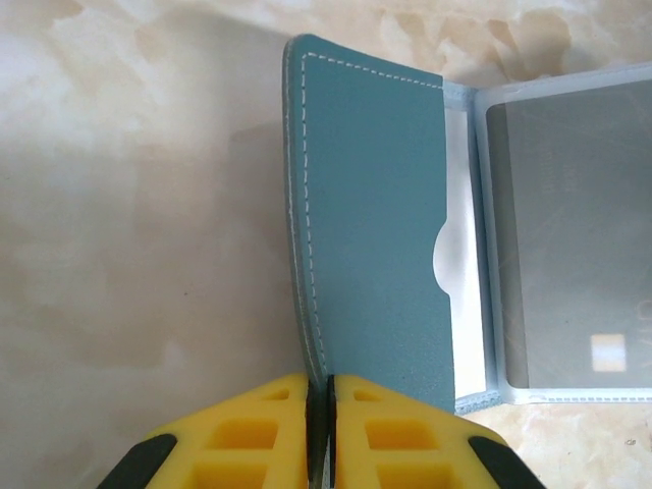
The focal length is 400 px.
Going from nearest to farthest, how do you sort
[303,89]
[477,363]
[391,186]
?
[303,89]
[391,186]
[477,363]

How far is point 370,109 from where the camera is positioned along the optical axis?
96 millimetres

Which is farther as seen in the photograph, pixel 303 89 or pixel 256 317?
pixel 256 317

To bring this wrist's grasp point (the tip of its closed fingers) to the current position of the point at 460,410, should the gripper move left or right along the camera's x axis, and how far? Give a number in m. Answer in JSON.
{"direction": "right", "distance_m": 0.044}

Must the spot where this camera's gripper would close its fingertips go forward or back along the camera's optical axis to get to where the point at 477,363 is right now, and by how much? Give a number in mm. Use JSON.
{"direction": "forward", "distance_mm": 34}

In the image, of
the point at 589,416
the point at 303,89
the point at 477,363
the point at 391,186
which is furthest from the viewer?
the point at 589,416

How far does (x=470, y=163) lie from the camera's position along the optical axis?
0.126 m

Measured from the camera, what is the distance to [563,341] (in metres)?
0.116

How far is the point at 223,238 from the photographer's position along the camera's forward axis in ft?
0.334

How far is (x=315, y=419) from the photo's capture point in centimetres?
8.6

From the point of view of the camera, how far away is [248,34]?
105 millimetres

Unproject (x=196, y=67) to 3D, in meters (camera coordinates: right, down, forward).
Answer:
(-0.031, -0.045, 0.100)

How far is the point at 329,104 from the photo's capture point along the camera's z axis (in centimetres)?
8.7

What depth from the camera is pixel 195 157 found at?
0.100m

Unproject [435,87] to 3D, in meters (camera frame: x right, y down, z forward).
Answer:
(0.032, -0.045, 0.111)

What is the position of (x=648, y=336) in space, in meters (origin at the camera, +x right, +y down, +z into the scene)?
(0.092, 0.025, 0.111)

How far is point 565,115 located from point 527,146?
1.3 cm

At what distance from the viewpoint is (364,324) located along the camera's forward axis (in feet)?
0.329

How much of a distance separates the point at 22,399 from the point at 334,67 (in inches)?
3.86

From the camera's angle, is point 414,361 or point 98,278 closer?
point 98,278

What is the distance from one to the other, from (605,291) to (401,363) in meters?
0.062

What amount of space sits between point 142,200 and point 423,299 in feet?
0.257

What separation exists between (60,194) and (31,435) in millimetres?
53

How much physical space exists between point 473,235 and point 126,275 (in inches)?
3.95

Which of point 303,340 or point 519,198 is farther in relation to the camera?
point 519,198

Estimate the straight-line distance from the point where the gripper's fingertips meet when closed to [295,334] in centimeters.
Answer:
2.0

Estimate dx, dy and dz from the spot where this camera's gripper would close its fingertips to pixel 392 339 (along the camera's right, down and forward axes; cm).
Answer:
(1.9, -1.0, 1.3)
